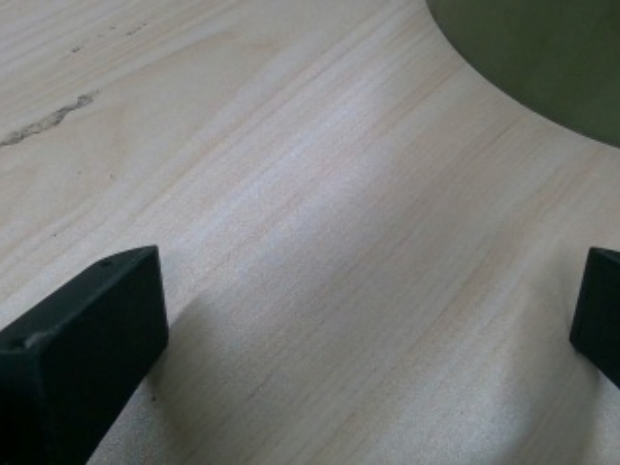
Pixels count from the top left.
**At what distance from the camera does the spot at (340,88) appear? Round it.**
13 cm.

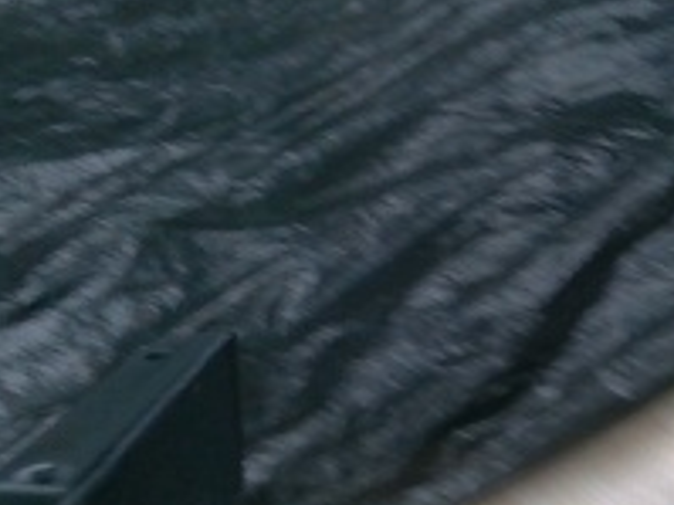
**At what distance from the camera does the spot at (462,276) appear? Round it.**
15 cm.

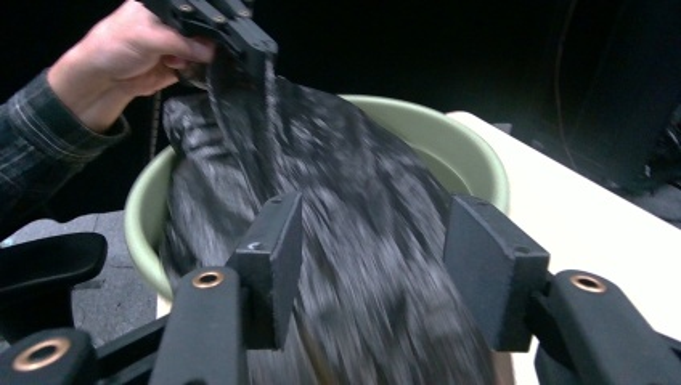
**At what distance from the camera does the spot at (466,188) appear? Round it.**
23 cm.

